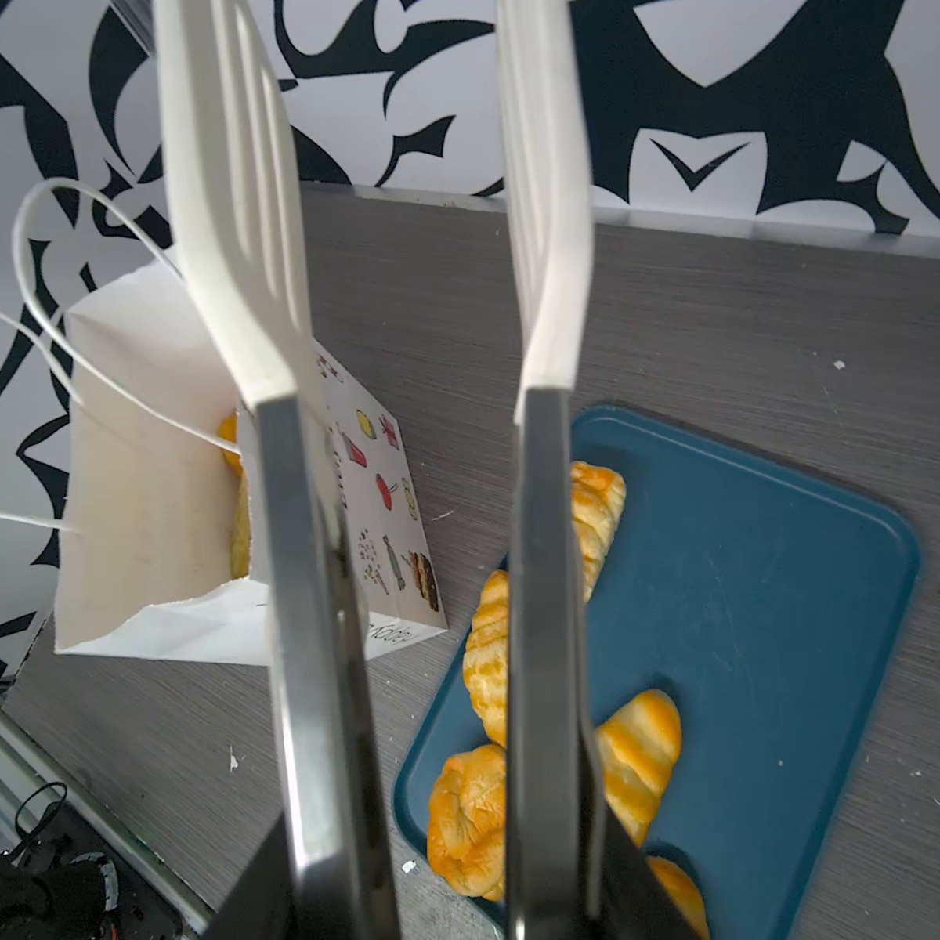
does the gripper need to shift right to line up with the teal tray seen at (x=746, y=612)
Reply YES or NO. YES
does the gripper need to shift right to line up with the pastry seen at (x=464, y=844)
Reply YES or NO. YES
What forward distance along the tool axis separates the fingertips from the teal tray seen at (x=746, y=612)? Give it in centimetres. roughly 24 cm
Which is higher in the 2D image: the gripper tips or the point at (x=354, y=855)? the gripper tips
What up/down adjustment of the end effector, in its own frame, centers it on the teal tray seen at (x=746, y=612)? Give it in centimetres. down 18 cm
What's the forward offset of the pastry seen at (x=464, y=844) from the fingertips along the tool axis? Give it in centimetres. roughly 16 cm
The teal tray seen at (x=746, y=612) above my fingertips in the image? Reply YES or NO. YES
